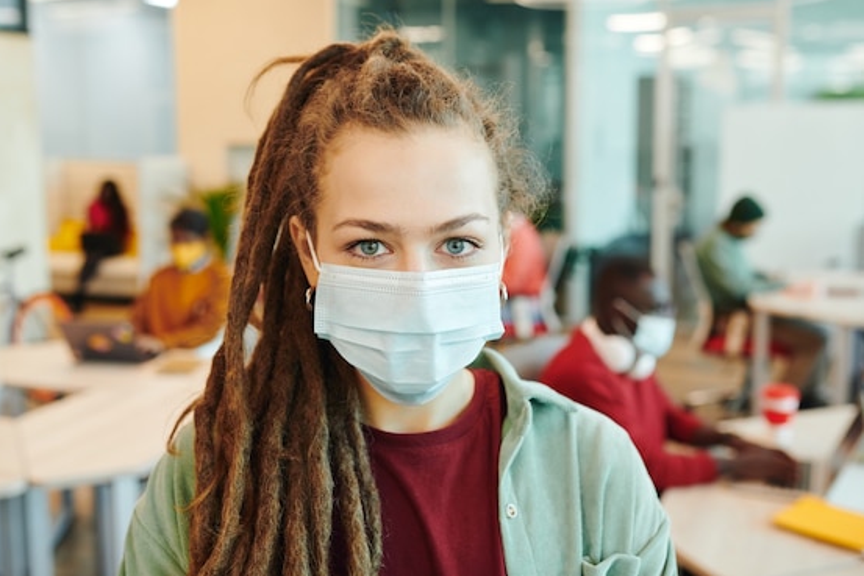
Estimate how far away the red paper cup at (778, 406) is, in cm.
278.3
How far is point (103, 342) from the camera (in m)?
3.652
